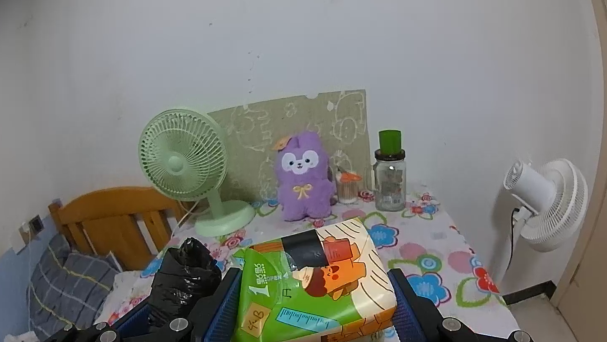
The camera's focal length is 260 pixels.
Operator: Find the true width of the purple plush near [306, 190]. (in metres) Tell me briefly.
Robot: Looks like 0.122 metres.
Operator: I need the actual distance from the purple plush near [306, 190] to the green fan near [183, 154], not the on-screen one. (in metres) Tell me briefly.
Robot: It comes to 0.288 metres.
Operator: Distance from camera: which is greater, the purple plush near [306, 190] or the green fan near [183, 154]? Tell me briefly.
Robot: I think the purple plush.
